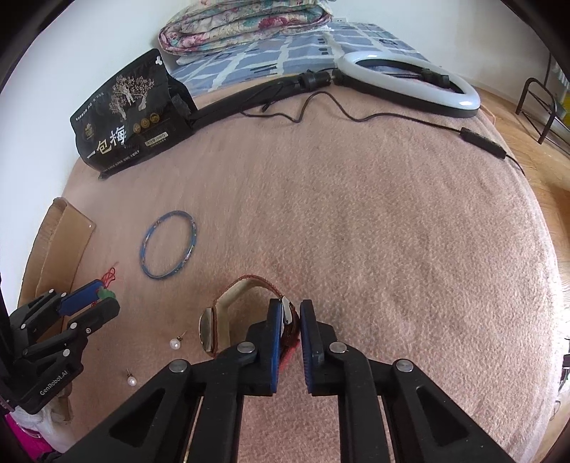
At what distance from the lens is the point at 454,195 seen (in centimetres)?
14.8

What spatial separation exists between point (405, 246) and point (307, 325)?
0.313 ft

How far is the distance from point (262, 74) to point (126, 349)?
0.515m

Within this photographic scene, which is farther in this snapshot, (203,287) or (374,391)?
(203,287)

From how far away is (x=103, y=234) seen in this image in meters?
0.223

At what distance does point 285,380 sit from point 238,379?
0.071 meters

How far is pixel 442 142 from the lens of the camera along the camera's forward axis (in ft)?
0.578

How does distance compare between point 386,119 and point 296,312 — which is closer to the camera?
point 296,312

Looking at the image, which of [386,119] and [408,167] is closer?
[408,167]

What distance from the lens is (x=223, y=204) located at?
191 mm

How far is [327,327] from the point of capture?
96 millimetres

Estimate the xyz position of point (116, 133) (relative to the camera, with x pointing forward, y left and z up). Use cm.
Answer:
(23.5, 27.2, 18.2)

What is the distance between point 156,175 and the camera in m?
0.243

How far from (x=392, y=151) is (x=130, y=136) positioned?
36.0 cm

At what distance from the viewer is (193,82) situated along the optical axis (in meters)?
0.426

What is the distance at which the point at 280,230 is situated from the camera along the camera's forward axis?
0.547 feet

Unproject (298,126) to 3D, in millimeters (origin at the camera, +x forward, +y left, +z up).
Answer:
(222, -12, 137)
